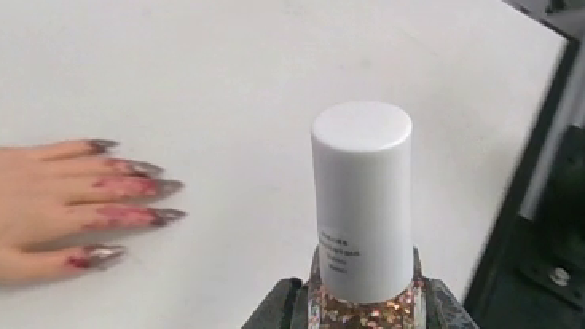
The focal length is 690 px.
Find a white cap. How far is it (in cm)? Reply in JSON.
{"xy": [361, 131], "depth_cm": 10.3}
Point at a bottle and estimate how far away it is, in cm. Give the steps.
Location: (365, 288)
Edges: (310, 286), (423, 286)
Size in pixels = 423 - 310 = 113 px
Real size: about 2.0 cm
Distance = focal length * real size / size in pixels = 690 * 2.0 / 113 = 12.2 cm
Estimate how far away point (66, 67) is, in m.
0.531
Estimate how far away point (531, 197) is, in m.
0.623
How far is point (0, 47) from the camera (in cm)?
52.1
